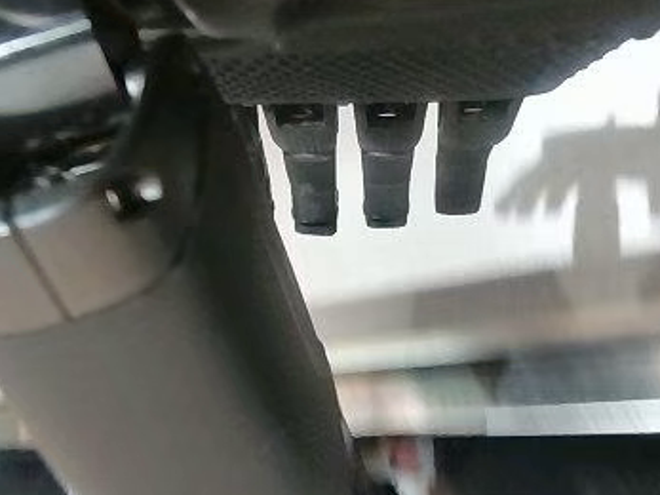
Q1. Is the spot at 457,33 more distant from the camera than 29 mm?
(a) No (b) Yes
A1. b

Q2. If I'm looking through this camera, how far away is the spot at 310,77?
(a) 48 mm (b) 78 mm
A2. b

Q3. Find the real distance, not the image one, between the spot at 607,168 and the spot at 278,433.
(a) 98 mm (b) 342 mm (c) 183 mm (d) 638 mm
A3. c

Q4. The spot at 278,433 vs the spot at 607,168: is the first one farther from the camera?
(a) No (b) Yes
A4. a

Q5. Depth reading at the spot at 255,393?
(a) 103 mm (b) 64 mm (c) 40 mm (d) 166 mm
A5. b

